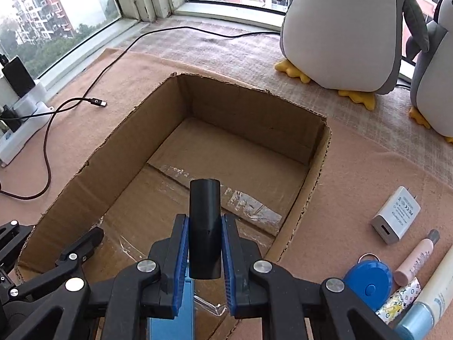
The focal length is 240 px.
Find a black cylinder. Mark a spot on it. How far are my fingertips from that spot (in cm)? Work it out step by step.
Where the fingertips would meet: at (206, 225), depth ≈ 12.9 cm
Black cylinder: at (205, 231), depth ≈ 11.5 cm
Forward = object depth − fingertip depth = 11.5 − 12.9 = -1.4 cm
Right of the fingertips ≈ -0.1 cm
Down from the fingertips ≈ -0.1 cm
Straight-line distance = √(forward² + right² + down²) = √((-1.4)² + (-0.1)² + (-0.1)²) = 1.4 cm
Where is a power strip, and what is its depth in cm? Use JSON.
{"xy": [13, 143], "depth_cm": 29.9}
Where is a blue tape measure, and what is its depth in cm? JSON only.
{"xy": [367, 281], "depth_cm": 13.8}
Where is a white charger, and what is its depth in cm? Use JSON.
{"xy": [396, 213], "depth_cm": 15.9}
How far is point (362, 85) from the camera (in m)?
0.245
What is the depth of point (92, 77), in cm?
38.5
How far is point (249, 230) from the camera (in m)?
0.197
